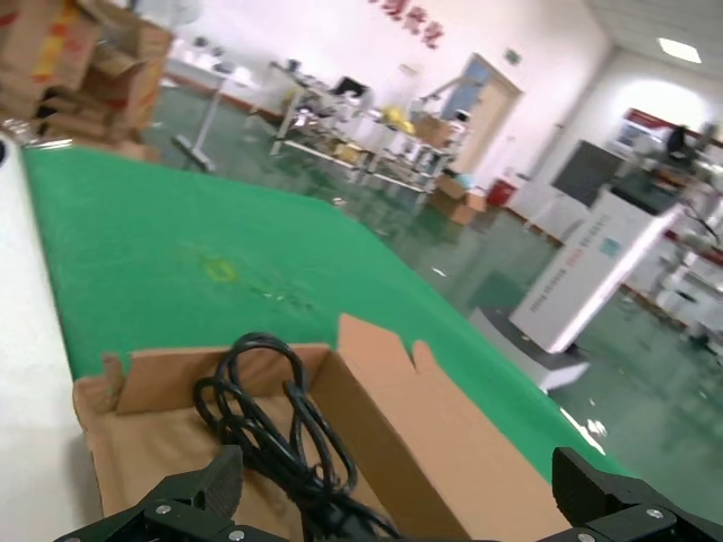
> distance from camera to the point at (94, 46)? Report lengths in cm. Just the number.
144.7
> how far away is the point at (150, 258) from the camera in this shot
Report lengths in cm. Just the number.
48.6
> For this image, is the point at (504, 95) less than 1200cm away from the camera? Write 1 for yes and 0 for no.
1
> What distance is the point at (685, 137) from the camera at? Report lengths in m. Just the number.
2.191
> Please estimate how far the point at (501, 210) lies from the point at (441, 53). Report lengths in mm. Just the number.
2556
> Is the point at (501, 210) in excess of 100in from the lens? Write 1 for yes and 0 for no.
1
